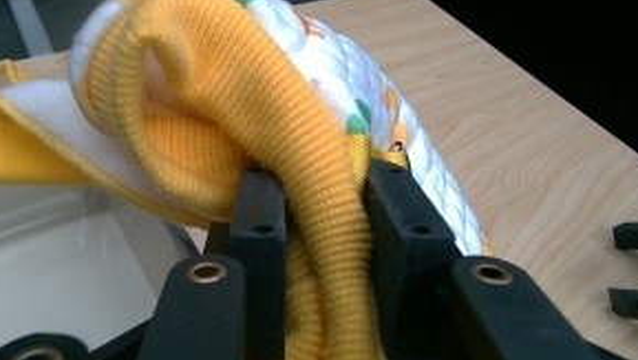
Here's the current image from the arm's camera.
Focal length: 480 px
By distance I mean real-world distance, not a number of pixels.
Input: How distant is the spot at pixel 614,259 from the spot at pixel 416,259? Roughly is fine.
Output: Around 0.41 meters
Input: is the spot at pixel 458,166 further away than 0.2 meters from cam
Output: Yes
Input: What's the distance to the spot at pixel 462,274 from the camera position? Roughly is fine.
Output: Around 0.07 meters
Input: Does the gap between the lens and the spot at pixel 411,341 exceed 0.2 meters?
Output: No
Input: Can you estimate how far the spot at pixel 462,274 is from the spot at pixel 458,166? Roughly is fine.
Output: Around 0.39 meters
Input: How far away does the spot at pixel 385,49 sit from the point where this was shot? Roughly is fine.
Output: Around 0.54 meters
